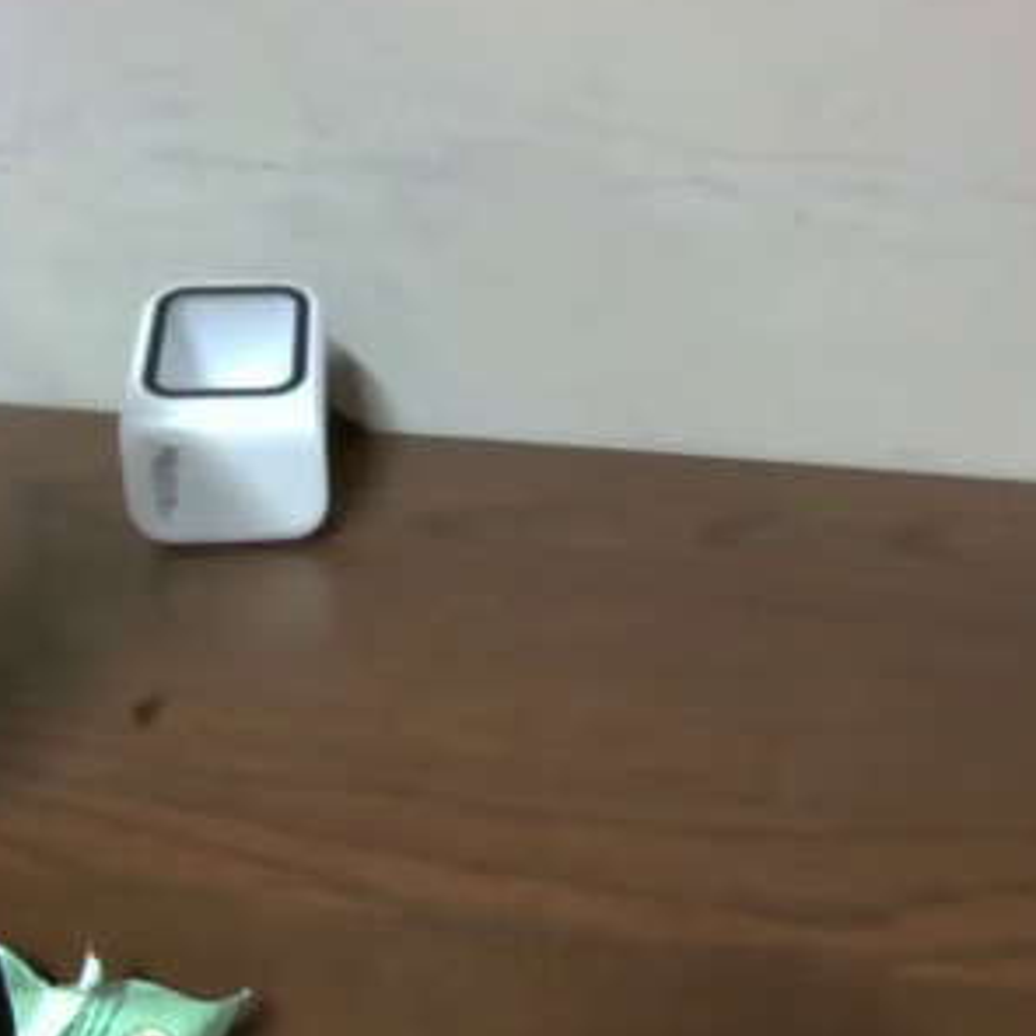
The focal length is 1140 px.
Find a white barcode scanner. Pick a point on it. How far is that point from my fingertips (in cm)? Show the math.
Where the fingertips would meet: pixel (557, 1021), depth: about 9.5 cm
White barcode scanner: pixel (225, 418), depth: about 48.5 cm
Forward = object depth - fingertip depth = 48.5 - 9.5 = 39.0 cm
Right of the fingertips: about -14.3 cm
Down from the fingertips: about -11.4 cm
Straight-line distance = sqrt(forward^2 + right^2 + down^2) = sqrt(39.0^2 + (-14.3)^2 + (-11.4)^2) = 43.1 cm
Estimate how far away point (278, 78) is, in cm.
55.2
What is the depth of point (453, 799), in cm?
36.9
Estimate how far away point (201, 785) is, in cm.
37.3
